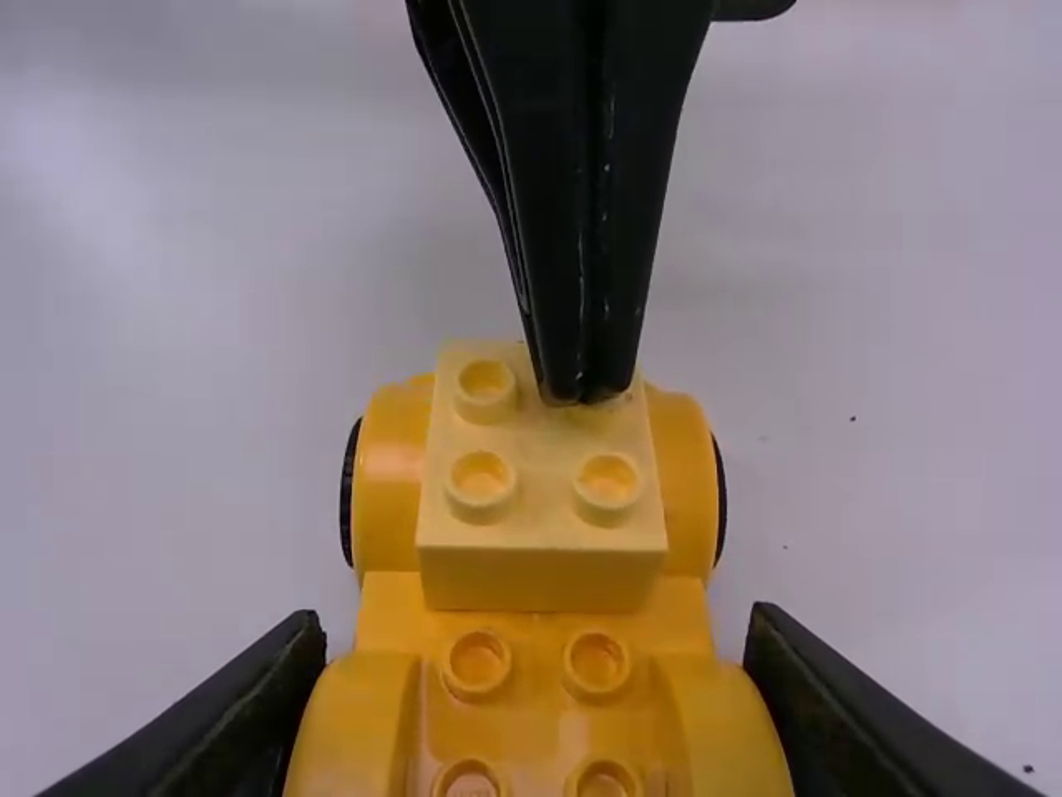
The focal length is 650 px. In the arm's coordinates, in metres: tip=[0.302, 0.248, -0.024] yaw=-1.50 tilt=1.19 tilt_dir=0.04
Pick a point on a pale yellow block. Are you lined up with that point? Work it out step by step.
Pale yellow block: pixel (540, 573)
Where the gripper would land if lowered straight down: (537, 644)
Error right in the image ≈ 0.000 m
Error up in the image ≈ 0.004 m
Image right, in the arm's axes = (cos(yaw), sin(yaw)) = (cos(-1.50), sin(-1.50)) = (0.071, -0.997)
Image up, in the arm's axes = (-sin(yaw), cos(yaw)) = (0.997, 0.071)
Move = error right × image right + error up × image up = 0.000 × (0.071, -0.997) + 0.004 × (0.997, 0.071) = (0.004, 0.000) m
New position = tip + move = (0.302, 0.248) + (0.004, 0.000) = (0.306, 0.248) m
Distance to move = √(0.004² + 0.000²) = 0.004 m
Lined up (within 0.02 m)? 0.004 < 0.02, so yes
